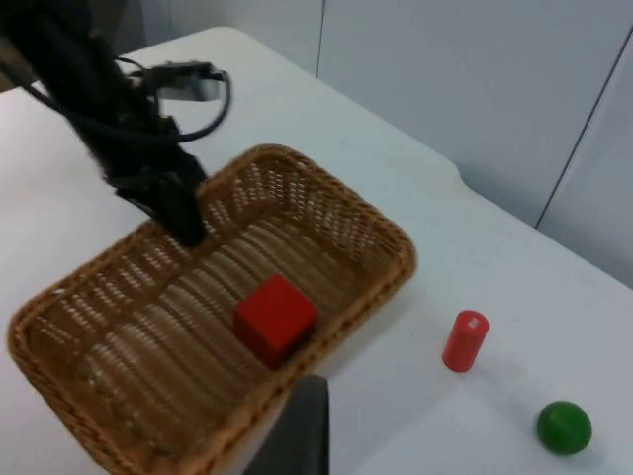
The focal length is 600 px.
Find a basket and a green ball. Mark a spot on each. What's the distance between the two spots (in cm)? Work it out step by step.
Basket: at (386, 238), depth ≈ 56.1 cm
Green ball: at (565, 427), depth ≈ 50.6 cm
Difference in the image plane ≈ 21.2 cm
Depth difference = 56.1 - 50.6 = 5.5 cm
Distance = sqrt(difference in the image plane^2 + depth difference^2) = sqrt(21.2^2 + 5.5^2) = 21.9 cm
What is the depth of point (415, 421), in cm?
53.3
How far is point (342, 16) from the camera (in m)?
0.859
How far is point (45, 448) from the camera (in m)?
0.479
